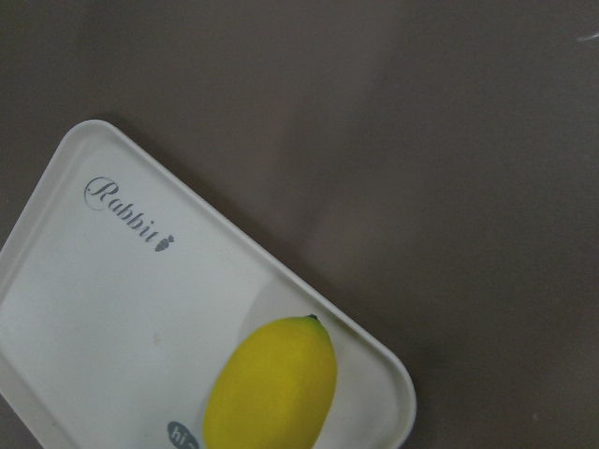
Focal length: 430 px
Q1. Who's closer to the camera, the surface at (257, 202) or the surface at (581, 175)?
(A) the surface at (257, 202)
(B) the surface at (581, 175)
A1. B

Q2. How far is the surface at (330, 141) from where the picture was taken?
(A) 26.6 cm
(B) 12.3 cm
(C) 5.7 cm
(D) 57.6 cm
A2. A

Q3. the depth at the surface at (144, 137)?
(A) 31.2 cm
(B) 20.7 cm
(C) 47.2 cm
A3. A

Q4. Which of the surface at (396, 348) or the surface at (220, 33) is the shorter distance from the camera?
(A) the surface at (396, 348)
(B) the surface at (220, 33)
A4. A

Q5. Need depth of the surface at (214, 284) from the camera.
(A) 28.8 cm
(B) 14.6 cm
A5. A

